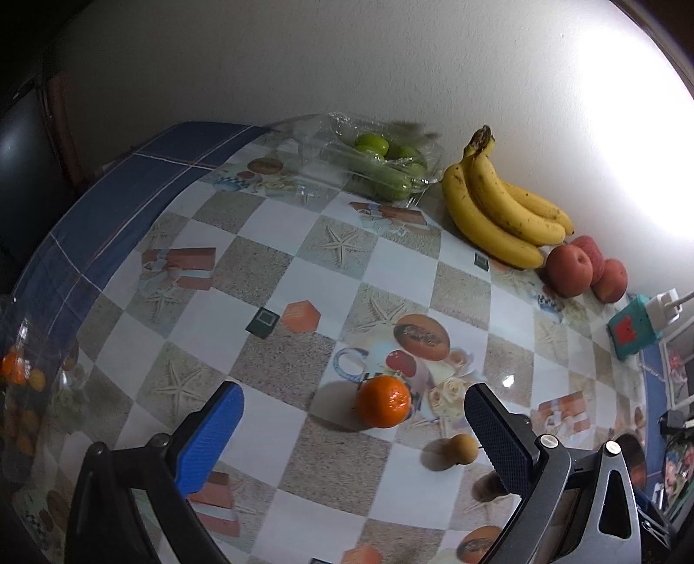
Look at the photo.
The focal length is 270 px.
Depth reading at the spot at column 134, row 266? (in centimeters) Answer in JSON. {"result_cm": 21.0}
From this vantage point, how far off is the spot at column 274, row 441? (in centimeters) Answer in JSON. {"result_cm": 16.5}
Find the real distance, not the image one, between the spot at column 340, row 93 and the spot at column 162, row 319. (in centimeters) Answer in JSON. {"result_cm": 40.0}
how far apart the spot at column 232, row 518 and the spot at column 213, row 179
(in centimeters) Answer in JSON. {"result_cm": 36.5}
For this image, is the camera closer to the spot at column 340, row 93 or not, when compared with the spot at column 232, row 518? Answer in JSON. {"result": false}
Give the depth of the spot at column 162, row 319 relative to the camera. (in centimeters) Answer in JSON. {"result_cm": 19.2}
